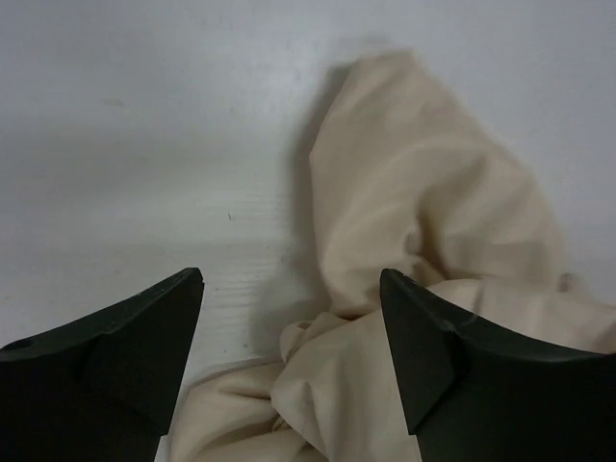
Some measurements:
Prompt: Say the depth of the spot at column 87, row 122. Tell me briefly.
Response: Maybe 172 millimeters.

Prompt: Need the closer of the spot at column 379, row 218 and the spot at column 164, row 401 to the camera. Tell me briefly.
Response: The spot at column 164, row 401, by the look of it.

Prompt: I'd like to know which is nearer the camera: the spot at column 475, row 216 or the spot at column 458, row 417. Tell me briefly.
Response: The spot at column 458, row 417 is nearer the lens.

